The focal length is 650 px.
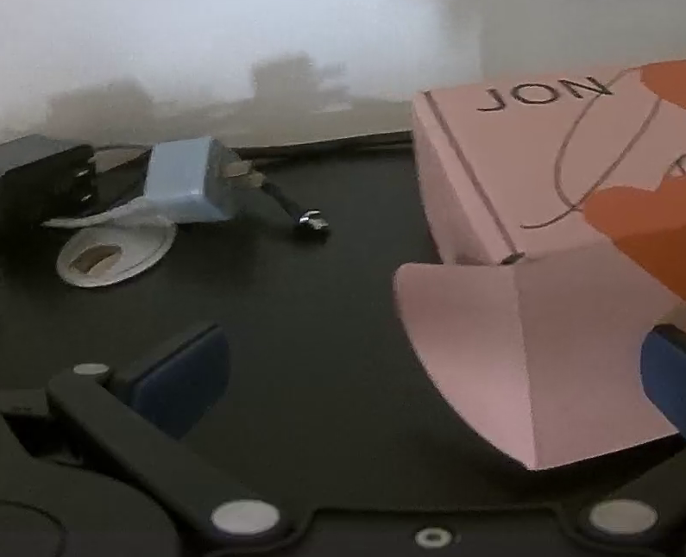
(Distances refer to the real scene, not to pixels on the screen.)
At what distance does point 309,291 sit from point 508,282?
111mm

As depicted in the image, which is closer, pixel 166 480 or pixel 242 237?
pixel 166 480

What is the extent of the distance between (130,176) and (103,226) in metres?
0.045

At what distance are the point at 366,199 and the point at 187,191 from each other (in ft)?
0.266

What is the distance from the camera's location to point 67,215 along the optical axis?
0.301 m

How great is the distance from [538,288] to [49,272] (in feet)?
0.724

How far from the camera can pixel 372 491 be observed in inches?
6.56

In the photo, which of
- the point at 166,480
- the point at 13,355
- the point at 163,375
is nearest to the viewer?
the point at 166,480

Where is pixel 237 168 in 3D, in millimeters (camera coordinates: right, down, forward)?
(-46, -46, 274)

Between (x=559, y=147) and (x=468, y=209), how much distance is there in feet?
0.130

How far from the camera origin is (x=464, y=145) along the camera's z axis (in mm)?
186

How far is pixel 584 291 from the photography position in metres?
0.141

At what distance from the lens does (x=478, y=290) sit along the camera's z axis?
0.150m

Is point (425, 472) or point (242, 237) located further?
point (242, 237)

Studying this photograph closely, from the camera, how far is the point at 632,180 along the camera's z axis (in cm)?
15.6

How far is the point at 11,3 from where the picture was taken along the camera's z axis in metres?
0.319

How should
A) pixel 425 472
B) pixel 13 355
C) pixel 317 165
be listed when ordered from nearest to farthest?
pixel 425 472 → pixel 13 355 → pixel 317 165

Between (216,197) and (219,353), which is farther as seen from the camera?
(216,197)

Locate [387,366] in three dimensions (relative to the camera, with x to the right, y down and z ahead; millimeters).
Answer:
(14, 28, 205)

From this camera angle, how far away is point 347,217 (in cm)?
28.0

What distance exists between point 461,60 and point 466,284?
22.6 cm

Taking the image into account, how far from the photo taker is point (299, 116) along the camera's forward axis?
35.8 cm

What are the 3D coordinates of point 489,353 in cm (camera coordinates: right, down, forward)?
(3.5, 1.8, 15.3)
